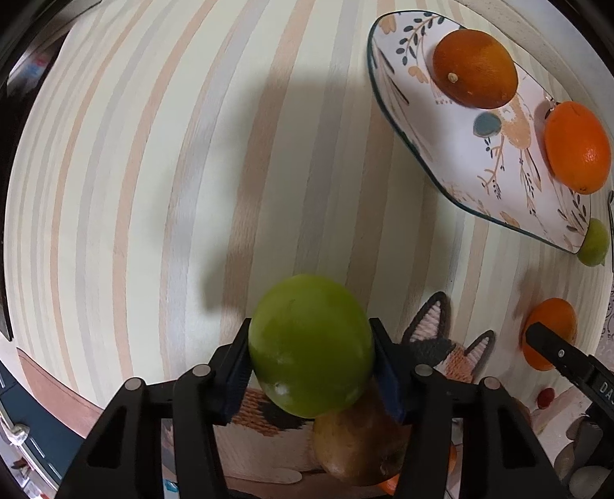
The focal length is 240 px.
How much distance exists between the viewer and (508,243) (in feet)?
0.452

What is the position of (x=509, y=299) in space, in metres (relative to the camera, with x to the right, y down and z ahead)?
(0.161, 0.038, 0.141)

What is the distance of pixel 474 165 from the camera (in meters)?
0.124

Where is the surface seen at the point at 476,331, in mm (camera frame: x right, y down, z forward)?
(125, 59, 140)

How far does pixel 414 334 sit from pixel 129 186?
19.9 centimetres

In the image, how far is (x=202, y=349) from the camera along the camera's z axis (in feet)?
0.412

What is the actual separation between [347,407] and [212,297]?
0.089 m

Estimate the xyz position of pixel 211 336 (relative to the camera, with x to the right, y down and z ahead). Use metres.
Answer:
(-0.055, 0.049, 0.126)

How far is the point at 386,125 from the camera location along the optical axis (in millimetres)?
126

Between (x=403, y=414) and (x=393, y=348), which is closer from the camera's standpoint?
(x=403, y=414)

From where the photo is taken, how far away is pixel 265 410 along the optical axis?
0.131 metres

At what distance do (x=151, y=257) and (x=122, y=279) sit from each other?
0.028 metres

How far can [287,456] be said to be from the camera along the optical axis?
13.4 cm

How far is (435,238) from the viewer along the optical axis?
13.2 cm

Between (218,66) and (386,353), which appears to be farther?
(218,66)

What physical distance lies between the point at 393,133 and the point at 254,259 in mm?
107

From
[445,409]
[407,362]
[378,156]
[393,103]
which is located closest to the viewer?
[445,409]

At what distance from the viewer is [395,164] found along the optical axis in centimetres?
12.8

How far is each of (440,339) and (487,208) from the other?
8.9 centimetres

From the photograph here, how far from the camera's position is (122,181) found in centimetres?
11.6

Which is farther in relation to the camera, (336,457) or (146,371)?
(146,371)

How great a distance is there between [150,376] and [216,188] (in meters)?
0.132

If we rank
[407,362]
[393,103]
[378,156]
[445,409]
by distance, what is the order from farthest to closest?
[378,156] → [393,103] → [407,362] → [445,409]
